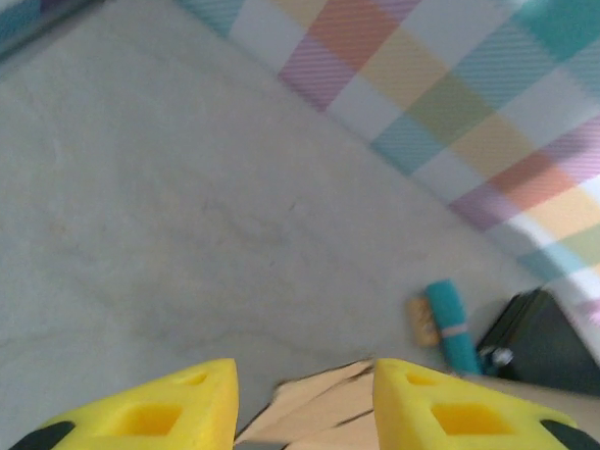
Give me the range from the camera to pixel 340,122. About 24.5 in.
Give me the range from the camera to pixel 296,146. About 21.7 in.
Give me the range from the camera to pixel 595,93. About 18.9 in.
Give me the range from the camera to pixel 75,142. About 15.4 in.
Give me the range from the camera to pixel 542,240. About 26.6 in.
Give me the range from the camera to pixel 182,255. About 15.7 in.
